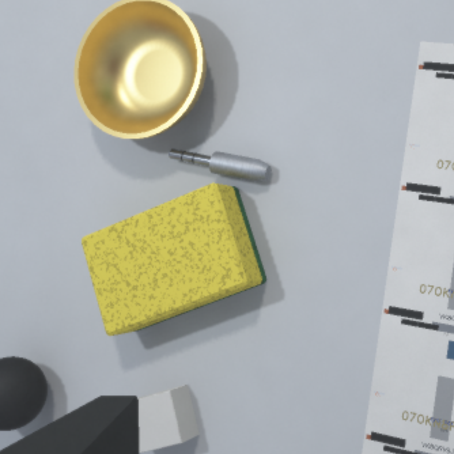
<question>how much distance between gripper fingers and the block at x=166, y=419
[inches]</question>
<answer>about 12.7in</answer>
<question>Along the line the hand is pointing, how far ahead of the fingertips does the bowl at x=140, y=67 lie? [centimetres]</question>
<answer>about 34.3cm</answer>
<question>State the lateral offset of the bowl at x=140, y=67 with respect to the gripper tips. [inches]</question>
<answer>5.4in to the left</answer>
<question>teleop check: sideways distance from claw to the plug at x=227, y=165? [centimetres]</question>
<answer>7.7cm to the left</answer>
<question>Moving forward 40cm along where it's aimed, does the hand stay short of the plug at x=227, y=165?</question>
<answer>no</answer>
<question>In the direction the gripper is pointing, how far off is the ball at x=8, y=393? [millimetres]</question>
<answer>about 296mm</answer>
